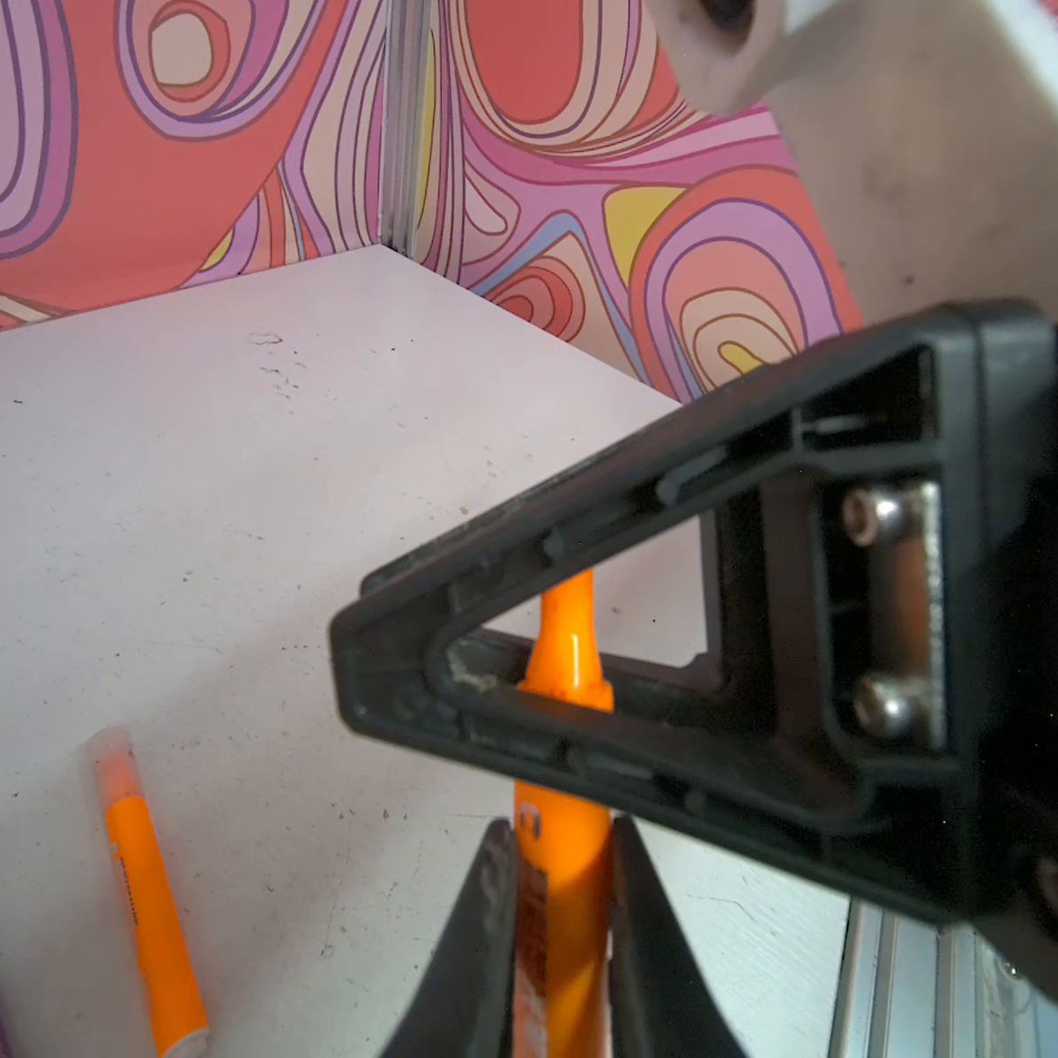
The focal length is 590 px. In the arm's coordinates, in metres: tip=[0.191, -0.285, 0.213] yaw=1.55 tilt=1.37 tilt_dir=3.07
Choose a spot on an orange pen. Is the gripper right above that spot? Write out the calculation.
Orange pen: pixel (563, 879)
Where the gripper would land: (557, 854)
Gap right in the image: about -0.001 m
Gap up in the image: about -0.007 m
Image right, in the arm's axes = (cos(yaw), sin(yaw)) = (cos(1.55), sin(1.55)) = (0.021, 1.000)
Image up, in the arm's axes = (-sin(yaw), cos(yaw)) = (-1.000, 0.021)
Move = gap right * image right + gap up * image up = -0.001 * (0.021, 1.000) + (-0.007) * (-1.000, 0.021) = (0.007, -0.001) m
Goal = tip + move = (0.191, -0.285) + (0.007, -0.001) = (0.198, -0.286) m
Length of the move = sqrt(0.007^2 + (-0.001)^2) = 0.007 m
Lined up (within 0.02 m)? 0.007 < 0.02, so yes
